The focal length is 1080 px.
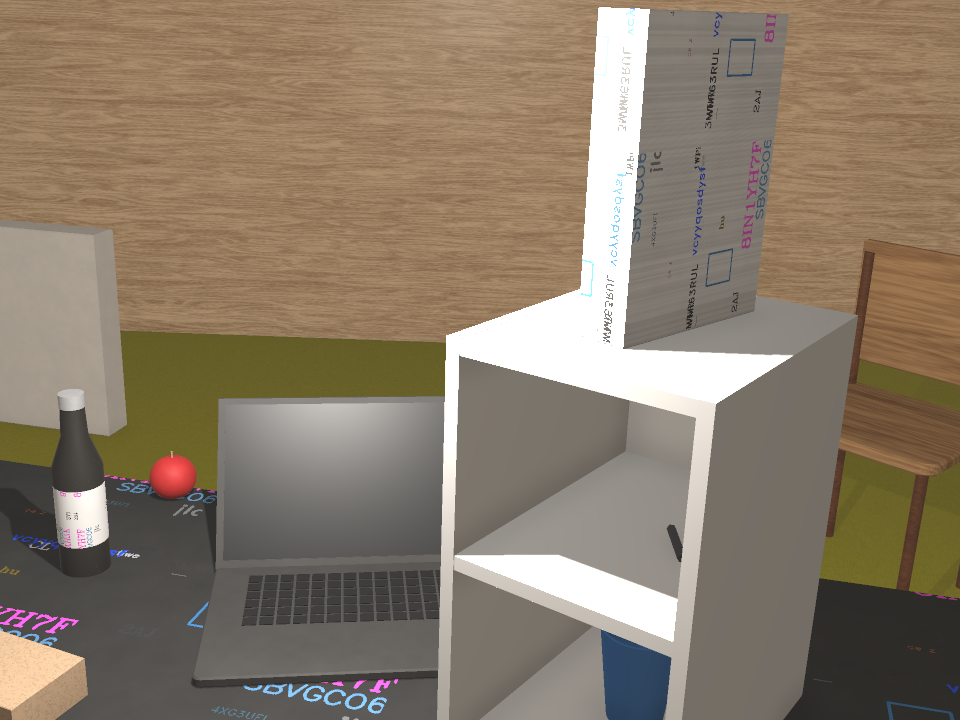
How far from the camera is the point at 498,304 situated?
463.4cm

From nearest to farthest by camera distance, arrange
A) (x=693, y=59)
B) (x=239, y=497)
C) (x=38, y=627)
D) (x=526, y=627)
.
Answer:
(x=693, y=59), (x=526, y=627), (x=38, y=627), (x=239, y=497)

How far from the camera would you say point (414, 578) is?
133.3 cm

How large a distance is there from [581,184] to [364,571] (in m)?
3.32

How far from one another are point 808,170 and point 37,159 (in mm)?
3178

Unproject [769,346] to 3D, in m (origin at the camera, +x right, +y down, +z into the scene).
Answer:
(0.245, -0.011, 0.917)

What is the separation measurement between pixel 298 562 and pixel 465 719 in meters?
0.39

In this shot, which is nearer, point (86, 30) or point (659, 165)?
point (659, 165)

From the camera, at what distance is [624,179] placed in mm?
859

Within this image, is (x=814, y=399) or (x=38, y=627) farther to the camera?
(x=38, y=627)

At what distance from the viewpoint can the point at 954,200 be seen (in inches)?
175.62

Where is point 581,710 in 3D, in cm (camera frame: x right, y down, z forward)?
(10.2, 35.4, 109.1)

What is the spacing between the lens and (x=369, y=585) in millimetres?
1313

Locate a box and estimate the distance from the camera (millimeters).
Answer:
(677, 169), 884 millimeters

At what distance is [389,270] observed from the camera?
4596 millimetres

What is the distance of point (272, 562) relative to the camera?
135.2 centimetres

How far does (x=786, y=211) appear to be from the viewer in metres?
4.49

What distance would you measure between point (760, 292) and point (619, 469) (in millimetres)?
3611
